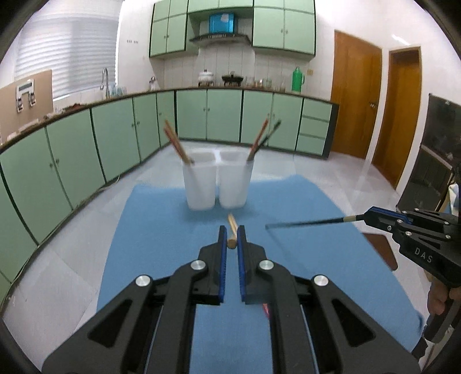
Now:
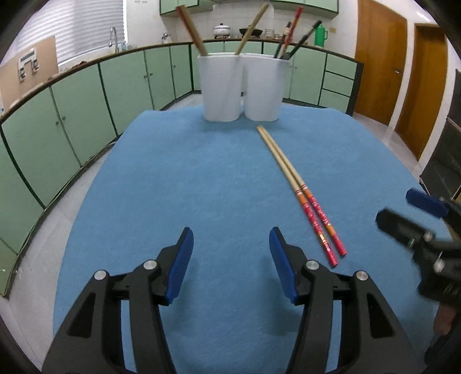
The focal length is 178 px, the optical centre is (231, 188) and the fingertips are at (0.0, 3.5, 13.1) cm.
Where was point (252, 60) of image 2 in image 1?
[224, 166]
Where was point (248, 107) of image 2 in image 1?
[222, 197]
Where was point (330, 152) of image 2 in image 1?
[290, 229]
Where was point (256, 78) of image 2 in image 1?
[228, 178]
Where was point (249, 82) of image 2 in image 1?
[222, 181]
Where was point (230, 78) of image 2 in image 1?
[207, 180]
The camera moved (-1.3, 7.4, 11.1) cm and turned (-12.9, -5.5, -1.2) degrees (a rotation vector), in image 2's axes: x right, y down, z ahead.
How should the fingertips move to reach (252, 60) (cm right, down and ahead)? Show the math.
Same point in image 1: (224, 166)
Lens distortion: too large to triangulate
Depth by eye ≈ 21.7 cm
Right of the camera ≈ 3.1 cm
Down from the camera ≈ -19.5 cm
From the fingertips = (right, down, depth) − fingertips = (3.1, -19.5, 21.7) − (0.0, 3.5, 13.1) = (3.1, -23.0, 8.6) cm
Between the fingers? no
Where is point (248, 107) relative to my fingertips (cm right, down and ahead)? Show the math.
Same point in image 1: (222, 197)
Lens distortion: too large to triangulate
Depth by eye ≈ 29.2 cm
Right of the camera ≈ 3.0 cm
Down from the camera ≈ -14.5 cm
From the fingertips = (right, down, depth) − fingertips = (3.0, -14.5, 29.2) − (0.0, 3.5, 13.1) = (3.0, -18.0, 16.1) cm
Between the fingers? no
